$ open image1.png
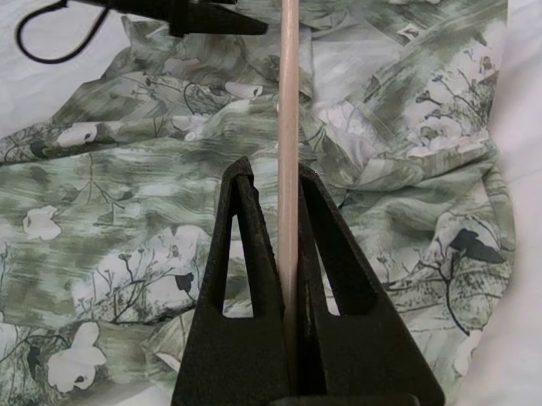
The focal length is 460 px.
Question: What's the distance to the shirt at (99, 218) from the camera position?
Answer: ~414 millimetres

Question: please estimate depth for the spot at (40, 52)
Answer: ~685 millimetres

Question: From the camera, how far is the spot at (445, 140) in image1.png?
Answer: ~333 millimetres

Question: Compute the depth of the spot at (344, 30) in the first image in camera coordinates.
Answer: ~464 millimetres

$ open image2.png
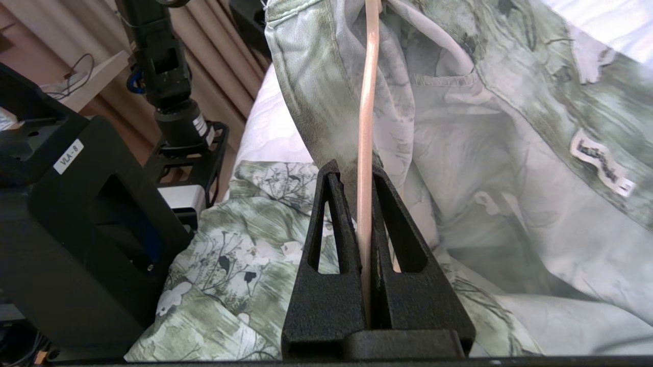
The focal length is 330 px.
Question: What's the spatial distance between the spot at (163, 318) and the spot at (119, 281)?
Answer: ~62 millimetres

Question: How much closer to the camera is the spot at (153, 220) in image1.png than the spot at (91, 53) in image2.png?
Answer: 955 millimetres

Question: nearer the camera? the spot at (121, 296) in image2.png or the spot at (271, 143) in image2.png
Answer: the spot at (121, 296) in image2.png

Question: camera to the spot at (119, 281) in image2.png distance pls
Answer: ~341 millimetres

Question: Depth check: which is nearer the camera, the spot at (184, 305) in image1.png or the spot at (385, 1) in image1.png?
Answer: the spot at (184, 305) in image1.png

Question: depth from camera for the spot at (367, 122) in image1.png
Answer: ~380 millimetres

